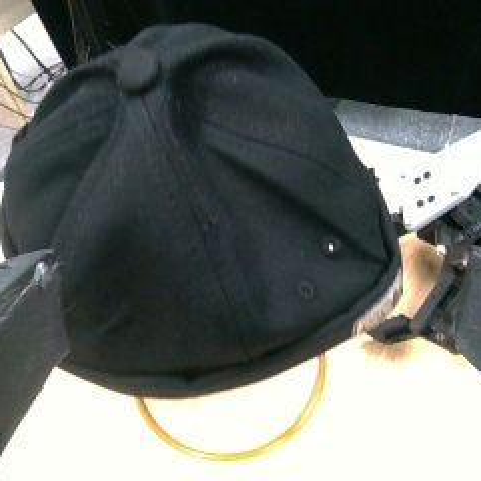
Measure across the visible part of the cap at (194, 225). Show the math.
Actual size ~ 13.9 cm
Opposite edges: (108, 55), (270, 373)
Size in pixels = sqrt((270 - 108)**2 + (373 - 55)**2) = 357 px
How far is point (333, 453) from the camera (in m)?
0.301
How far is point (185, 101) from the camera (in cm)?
16.1
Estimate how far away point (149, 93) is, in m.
0.148
